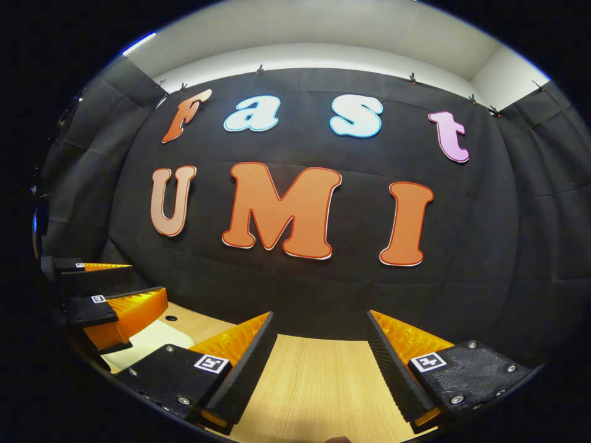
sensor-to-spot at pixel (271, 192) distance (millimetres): 628
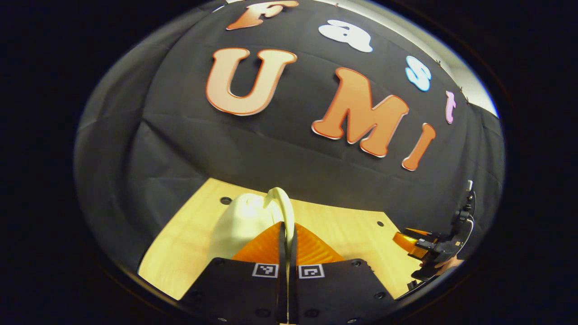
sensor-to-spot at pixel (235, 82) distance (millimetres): 411
